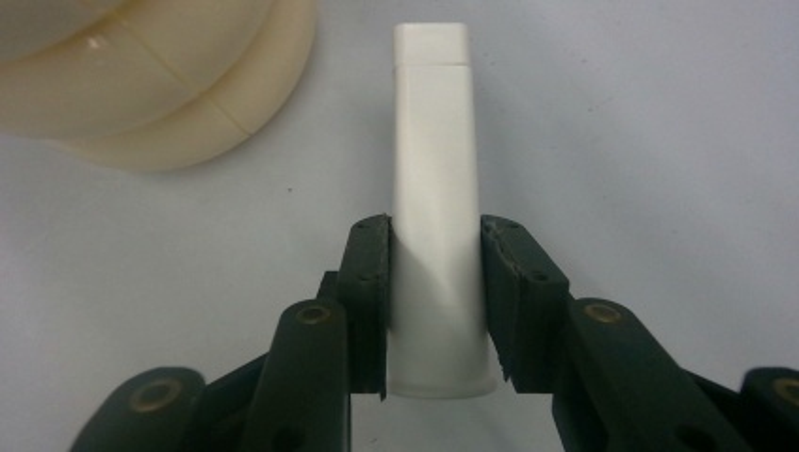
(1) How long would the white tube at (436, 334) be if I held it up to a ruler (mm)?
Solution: 82 mm
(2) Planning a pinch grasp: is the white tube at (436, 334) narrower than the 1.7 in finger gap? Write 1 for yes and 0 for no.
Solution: 1
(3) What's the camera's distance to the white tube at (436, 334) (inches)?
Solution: 3.4 in
